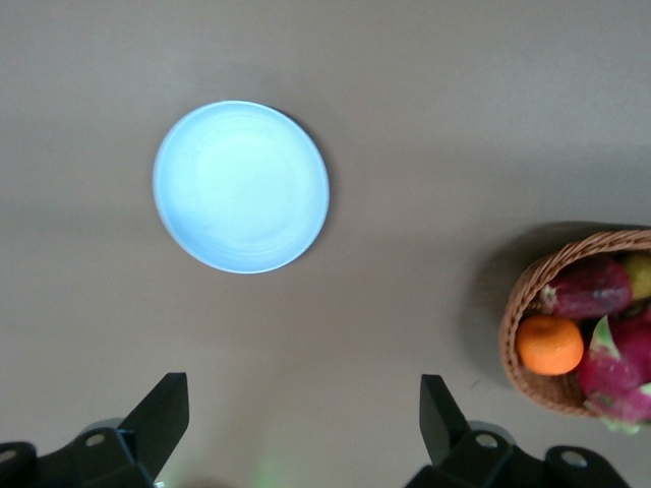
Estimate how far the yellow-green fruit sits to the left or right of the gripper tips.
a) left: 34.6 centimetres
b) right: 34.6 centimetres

b) right: 34.6 centimetres

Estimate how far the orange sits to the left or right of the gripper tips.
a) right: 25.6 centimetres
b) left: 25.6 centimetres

a) right: 25.6 centimetres

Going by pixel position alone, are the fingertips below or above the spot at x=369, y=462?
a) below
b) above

b) above

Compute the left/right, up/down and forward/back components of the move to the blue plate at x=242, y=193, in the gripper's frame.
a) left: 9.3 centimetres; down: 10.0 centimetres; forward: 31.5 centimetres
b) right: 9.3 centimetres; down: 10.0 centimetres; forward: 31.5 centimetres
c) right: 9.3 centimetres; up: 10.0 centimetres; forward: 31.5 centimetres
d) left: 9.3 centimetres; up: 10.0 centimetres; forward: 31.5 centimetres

d) left: 9.3 centimetres; up: 10.0 centimetres; forward: 31.5 centimetres

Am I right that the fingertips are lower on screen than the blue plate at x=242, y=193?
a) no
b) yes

b) yes

